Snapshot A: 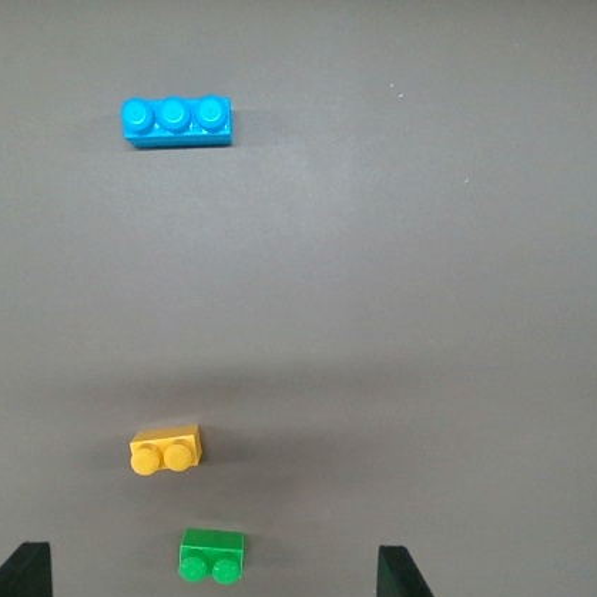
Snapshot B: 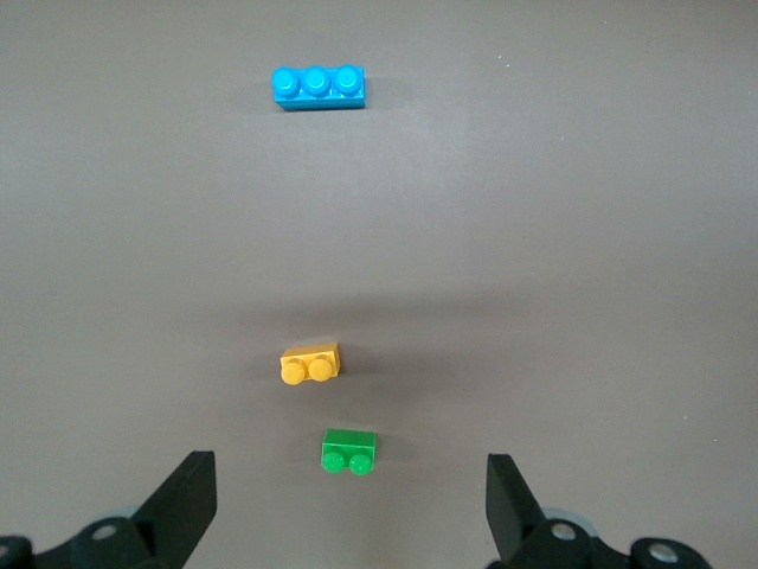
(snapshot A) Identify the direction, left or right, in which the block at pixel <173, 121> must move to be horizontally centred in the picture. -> Right.
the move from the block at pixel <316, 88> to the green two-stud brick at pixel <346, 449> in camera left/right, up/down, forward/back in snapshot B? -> Right 23 mm, down 390 mm, forward 84 mm.
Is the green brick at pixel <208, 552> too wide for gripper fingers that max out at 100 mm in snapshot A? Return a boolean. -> False
